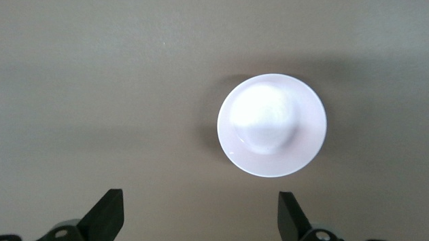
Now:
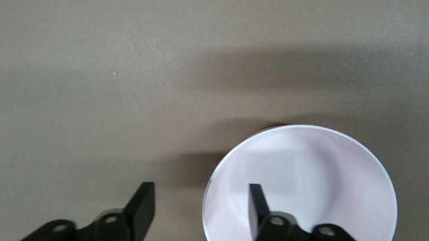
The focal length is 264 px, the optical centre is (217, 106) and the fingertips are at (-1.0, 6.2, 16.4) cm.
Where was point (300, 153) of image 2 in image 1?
[275, 97]
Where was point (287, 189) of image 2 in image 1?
[268, 120]
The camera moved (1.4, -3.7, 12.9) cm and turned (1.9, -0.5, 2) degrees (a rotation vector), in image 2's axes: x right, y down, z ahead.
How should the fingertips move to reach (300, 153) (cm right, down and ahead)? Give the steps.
Match in image 1: (275, 97)
Lens distortion: small
With the camera's turn undone = (275, 97) rotated by (-1.9, 0.5, -2) degrees = (277, 104)
Parallax in y = 104 - 153 = -49 px
Pixels from centre = 104 - 106 = -2 px
Depth = (focal length * move down - pixels from centre * move ahead) / parallax = (264 * (-3.7) - (-2) * 12.9) / (-49) = (-976.8 - (-25.8)) / (-49) = -951 / (-49) = 19.4 cm
Right of the camera = (x - centre x) * depth / focal length = (300 - 217) * 19.4 / 264 = 6.1 cm
Down from the camera = (y - centre y) * depth / focal length = (153 - 106) * 19.4 / 264 = 3.5 cm
Offset = (right, down, depth) - fingertips = (6.1, 3.5, 19.4) - (-1.0, 6.2, 16.4) = (7.1, -2.7, 3.0) cm
Between the fingers? no
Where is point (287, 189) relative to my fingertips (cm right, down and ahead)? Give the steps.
Match in image 1: (268, 120)
Lens distortion: small
With the camera's turn undone = (268, 120) rotated by (-1.9, 0.5, -2) degrees = (271, 127)
Parallax in y = 127 - 189 = -62 px
Pixels from centre = 127 - 106 = 21 px
Depth = (focal length * move down - pixels from centre * move ahead) / parallax = (264 * (-3.7) - 21 * 12.9) / (-62) = (-976.8 - 270.9) / (-62) = -1247.7 / (-62) = 20.1 cm
Right of the camera = (x - centre x) * depth / focal length = (287 - 217) * 20.1 / 264 = 5.3 cm
Down from the camera = (y - centre y) * depth / focal length = (189 - 106) * 20.1 / 264 = 6.3 cm
Offset = (right, down, depth) - fingertips = (5.3, 6.3, 20.1) - (-1.0, 6.2, 16.4) = (6.3, 0.1, 3.7) cm
Between the fingers? no
